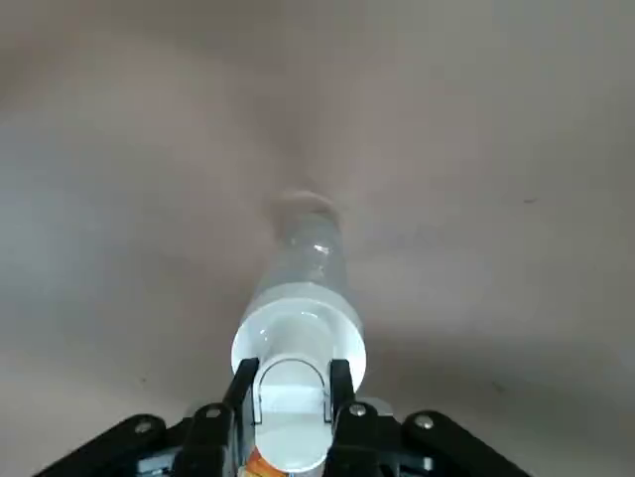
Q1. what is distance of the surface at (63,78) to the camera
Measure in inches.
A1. 14.0 in from the camera.

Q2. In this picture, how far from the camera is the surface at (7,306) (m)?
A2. The camera is 0.418 m from the surface at (7,306).

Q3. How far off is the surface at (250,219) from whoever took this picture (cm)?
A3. 38.4 cm.

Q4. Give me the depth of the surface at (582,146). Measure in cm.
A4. The depth is 35.5 cm.

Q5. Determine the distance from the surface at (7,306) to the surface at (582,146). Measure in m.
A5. roughly 0.613 m

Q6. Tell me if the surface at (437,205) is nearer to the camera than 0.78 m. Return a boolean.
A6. true

